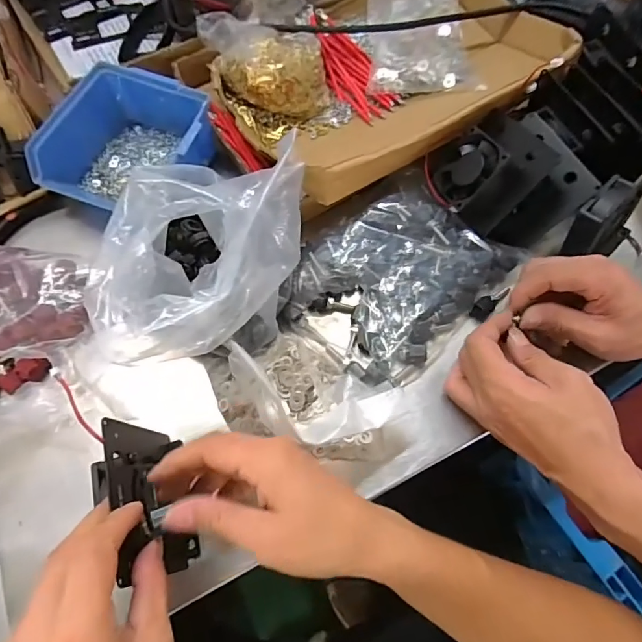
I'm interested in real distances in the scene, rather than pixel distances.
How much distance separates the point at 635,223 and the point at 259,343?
1.425 feet

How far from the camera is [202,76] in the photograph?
48.9cm

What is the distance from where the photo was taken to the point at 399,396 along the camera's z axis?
348 millimetres

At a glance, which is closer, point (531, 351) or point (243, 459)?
point (243, 459)

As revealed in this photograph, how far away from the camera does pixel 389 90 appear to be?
1.586ft

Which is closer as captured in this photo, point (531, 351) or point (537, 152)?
point (531, 351)

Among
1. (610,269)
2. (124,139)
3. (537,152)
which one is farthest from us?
(124,139)

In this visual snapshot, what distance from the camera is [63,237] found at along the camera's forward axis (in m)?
0.453

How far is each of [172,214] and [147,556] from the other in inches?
8.76

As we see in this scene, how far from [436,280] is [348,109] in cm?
21.8

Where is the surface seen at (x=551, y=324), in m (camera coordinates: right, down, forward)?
(0.186, 0.004, 0.363)

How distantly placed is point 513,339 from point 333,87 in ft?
1.080

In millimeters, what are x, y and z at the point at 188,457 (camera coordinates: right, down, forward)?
(-78, 82, 277)

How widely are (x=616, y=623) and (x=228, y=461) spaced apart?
0.926 feet

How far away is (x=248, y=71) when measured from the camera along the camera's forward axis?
17.65 inches

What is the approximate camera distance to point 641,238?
49.4 cm

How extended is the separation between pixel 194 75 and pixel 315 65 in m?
0.125

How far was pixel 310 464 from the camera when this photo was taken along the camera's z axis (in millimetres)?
277

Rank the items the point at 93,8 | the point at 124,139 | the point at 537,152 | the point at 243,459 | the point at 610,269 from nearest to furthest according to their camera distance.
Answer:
the point at 243,459 < the point at 610,269 < the point at 537,152 < the point at 124,139 < the point at 93,8

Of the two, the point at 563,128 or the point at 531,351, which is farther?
the point at 563,128

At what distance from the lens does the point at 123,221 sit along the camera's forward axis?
13.75 inches

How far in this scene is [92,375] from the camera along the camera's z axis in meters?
0.382

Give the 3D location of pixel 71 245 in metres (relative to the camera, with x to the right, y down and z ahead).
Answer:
(-0.235, -0.070, 0.449)
